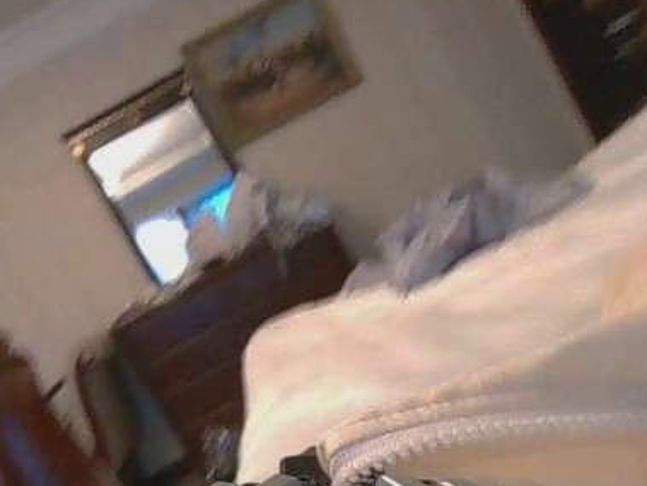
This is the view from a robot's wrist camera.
Query: Out of the spot at pixel [248, 63] and the spot at pixel [285, 234], which one is the farther away?
Result: the spot at pixel [248, 63]
Query: What's the depth to the spot at pixel [207, 278] (feet)? A rough figure will do.
Result: 10 ft
Query: Okay, how far behind the spot at pixel [93, 416] does the spot at pixel [347, 202] sit (feet)? A rough figure will do.
Result: 3 ft
Query: What distance is the spot at pixel [224, 28] from the camera at (feet)? A rough figure will do.
Result: 12 ft
